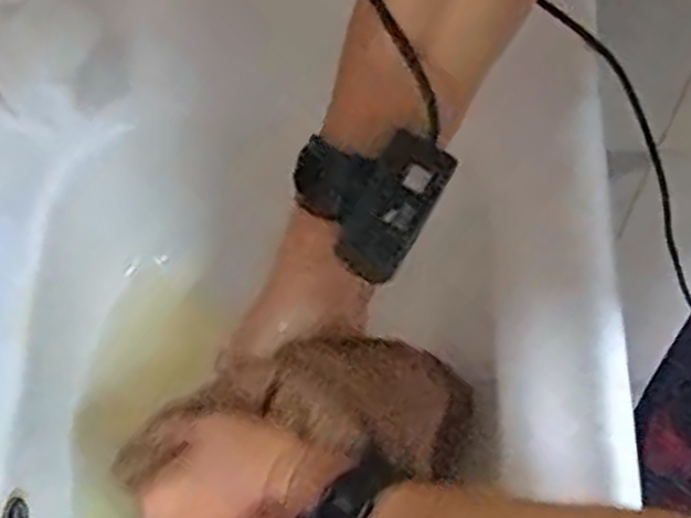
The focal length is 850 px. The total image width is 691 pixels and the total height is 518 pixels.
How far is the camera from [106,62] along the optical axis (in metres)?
0.59

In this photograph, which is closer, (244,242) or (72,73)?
(72,73)

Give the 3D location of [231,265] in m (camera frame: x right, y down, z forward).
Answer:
(-0.086, 0.006, 0.647)

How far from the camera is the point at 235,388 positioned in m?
0.45

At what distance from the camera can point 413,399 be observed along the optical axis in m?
0.45

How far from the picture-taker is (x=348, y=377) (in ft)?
1.46

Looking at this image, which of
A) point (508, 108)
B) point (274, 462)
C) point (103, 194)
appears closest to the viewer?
point (274, 462)

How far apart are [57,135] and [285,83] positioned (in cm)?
17.0

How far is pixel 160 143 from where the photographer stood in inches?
24.31

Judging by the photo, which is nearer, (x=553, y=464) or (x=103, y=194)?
(x=553, y=464)

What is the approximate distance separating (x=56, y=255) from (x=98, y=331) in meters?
0.06

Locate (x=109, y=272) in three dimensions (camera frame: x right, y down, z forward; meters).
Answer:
(-0.165, 0.011, 0.601)

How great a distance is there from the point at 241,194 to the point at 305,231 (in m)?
0.19

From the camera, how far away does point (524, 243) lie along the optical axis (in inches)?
20.05

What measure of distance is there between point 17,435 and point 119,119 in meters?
0.23

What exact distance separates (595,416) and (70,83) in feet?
1.29

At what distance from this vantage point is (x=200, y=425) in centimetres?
43.8

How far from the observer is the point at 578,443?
44.4 cm

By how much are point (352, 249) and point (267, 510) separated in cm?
13.6

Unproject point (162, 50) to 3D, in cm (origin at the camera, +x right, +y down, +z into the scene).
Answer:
(-12.6, -14.1, 61.0)

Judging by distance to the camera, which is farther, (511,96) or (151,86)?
(151,86)

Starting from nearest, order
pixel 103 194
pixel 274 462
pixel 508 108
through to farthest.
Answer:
pixel 274 462 → pixel 508 108 → pixel 103 194

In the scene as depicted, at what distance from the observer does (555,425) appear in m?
0.45
